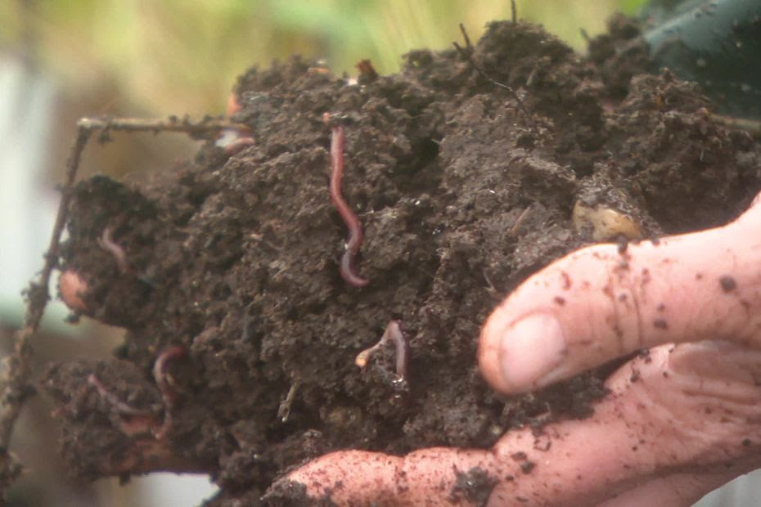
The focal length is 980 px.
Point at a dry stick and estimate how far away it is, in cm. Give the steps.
Pixel: (159, 124)
Edge pixels: (77, 123), (247, 126)
Span in pixels = sqrt((247 - 77)^2 + (126 - 123)^2) = 170 px
Physical span ≈ 4.5 cm
Distance from the camera = focal length * physical span / span in pixels = 980 * 4.5 / 170 = 25.9 cm
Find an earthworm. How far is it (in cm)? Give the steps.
Pixel: (344, 208)
Edge pixels: (329, 113), (355, 286)
Span in pixels = sqrt((355 - 329)^2 + (286 - 113)^2) = 175 px
Physical span ≈ 3.7 cm
Distance from the camera = focal length * physical span / span in pixels = 980 * 3.7 / 175 = 20.7 cm
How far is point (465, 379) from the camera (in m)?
0.201
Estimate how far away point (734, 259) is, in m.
0.159
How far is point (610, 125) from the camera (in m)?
0.220
